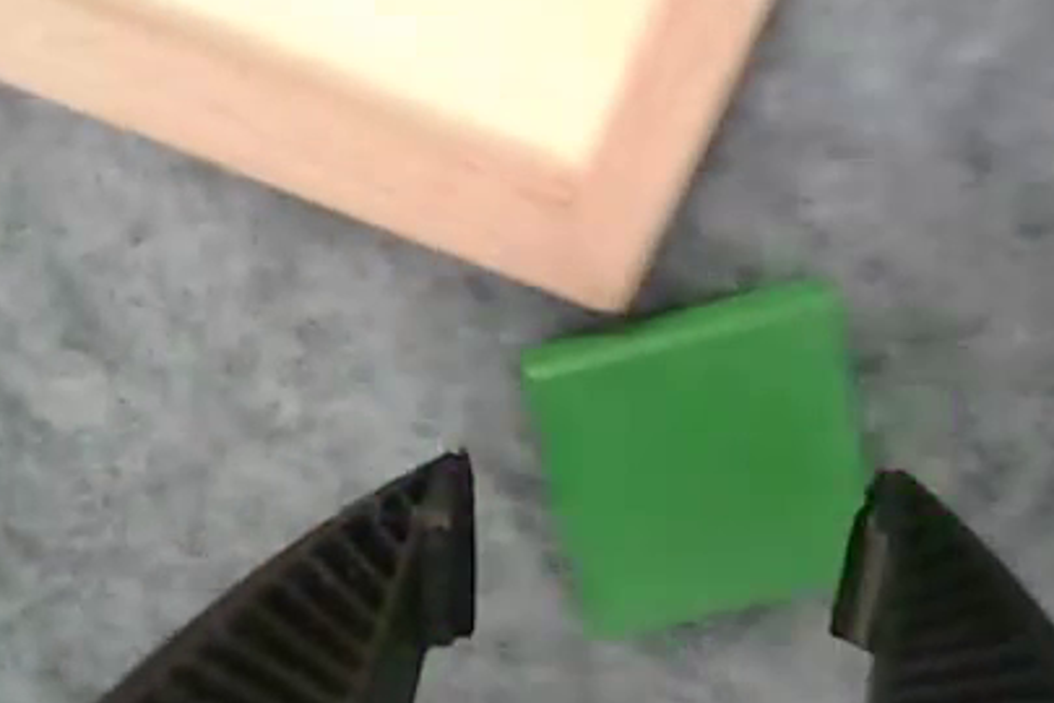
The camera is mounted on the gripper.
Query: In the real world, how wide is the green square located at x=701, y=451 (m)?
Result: Looks like 0.034 meters.
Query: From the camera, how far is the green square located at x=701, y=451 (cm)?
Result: Looks like 12.8 centimeters.
